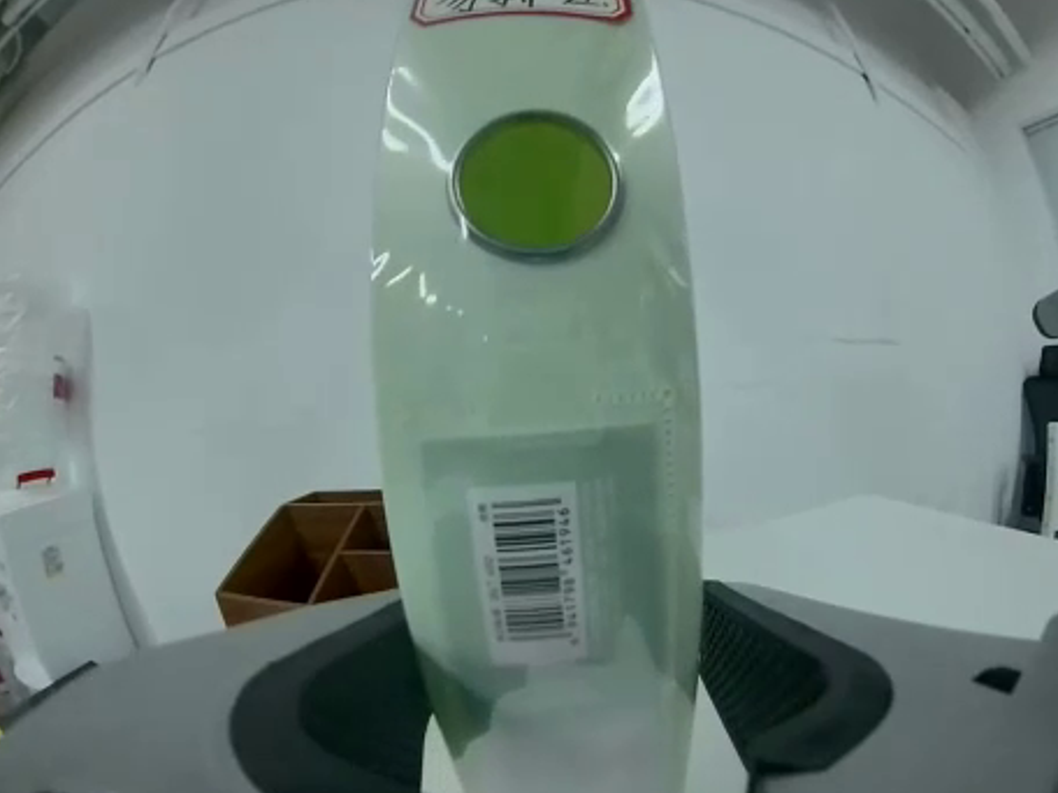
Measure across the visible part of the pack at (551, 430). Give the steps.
Physical size ≈ 6.1 cm
Opposite edges: (380, 438), (699, 424)
Size in the image = √((699 − 380)² + (438 − 424)²) = 319 px
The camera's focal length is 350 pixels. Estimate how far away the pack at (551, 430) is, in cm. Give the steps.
Distance from the camera = focal length × physical size ÷ size in the image = 350 × 6.1 ÷ 319 = 6.7 cm
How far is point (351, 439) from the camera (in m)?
0.549
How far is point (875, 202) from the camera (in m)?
0.755
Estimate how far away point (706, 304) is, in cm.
65.8
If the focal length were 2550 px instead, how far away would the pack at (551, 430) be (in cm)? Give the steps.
Distance from the camera = focal length × physical size ÷ size in the image = 2550 × 6.1 ÷ 319 = 48.8 cm
